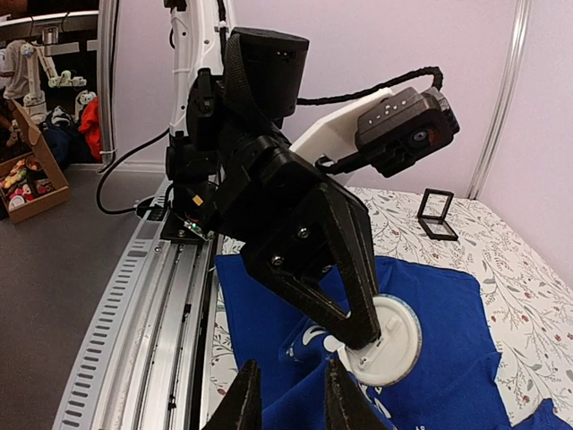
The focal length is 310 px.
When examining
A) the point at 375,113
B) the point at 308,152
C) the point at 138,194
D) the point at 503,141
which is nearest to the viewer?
the point at 375,113

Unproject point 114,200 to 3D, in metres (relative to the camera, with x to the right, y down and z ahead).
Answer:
(-0.335, -0.026, 0.522)

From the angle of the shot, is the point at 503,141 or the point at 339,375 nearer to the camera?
the point at 339,375

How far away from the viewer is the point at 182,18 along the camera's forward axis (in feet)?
1.11

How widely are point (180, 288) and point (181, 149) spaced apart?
0.20 metres

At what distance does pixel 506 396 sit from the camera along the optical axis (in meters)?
0.26

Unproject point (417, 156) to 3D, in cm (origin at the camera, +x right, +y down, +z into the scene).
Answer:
(7.2, -3.2, 15.8)

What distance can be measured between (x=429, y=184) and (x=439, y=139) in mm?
736

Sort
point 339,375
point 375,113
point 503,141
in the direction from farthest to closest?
point 503,141 > point 375,113 > point 339,375

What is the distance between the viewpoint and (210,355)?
0.29 m

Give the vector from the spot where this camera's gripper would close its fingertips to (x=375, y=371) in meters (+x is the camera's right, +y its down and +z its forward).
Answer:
(0.037, 0.017, 0.025)

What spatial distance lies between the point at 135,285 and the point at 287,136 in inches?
18.88

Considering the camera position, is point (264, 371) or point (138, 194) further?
point (138, 194)

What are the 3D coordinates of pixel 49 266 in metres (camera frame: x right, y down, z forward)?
(-0.344, 0.076, 0.343)

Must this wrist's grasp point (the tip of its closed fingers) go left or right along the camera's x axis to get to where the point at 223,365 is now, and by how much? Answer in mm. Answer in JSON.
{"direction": "left", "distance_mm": 68}

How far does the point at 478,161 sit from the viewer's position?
786 millimetres

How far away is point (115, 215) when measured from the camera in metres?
0.48

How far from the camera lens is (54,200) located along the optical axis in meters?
0.46

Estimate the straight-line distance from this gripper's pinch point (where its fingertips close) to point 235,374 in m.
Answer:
0.22

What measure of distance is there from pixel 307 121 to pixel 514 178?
1.903 ft

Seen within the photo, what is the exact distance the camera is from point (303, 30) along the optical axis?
0.58 meters

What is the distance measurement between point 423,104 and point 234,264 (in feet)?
1.13

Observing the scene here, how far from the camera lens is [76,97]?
0.90 metres

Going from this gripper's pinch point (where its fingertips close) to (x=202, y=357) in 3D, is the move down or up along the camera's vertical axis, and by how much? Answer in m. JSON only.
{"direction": "down", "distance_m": 0.098}

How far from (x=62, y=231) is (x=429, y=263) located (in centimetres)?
62.8

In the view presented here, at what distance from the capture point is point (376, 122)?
14.7 cm

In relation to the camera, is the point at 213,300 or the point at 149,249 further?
the point at 149,249
